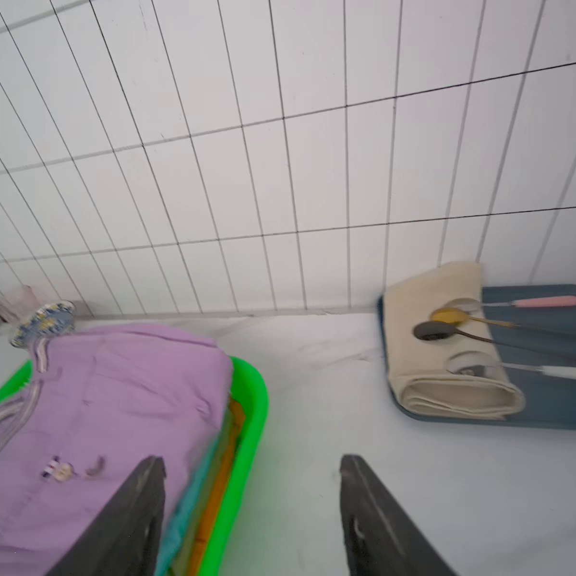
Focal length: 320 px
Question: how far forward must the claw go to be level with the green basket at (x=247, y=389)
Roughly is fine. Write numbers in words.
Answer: two hundred thirteen millimetres

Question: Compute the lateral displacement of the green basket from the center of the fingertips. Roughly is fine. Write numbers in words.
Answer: thirteen millimetres left

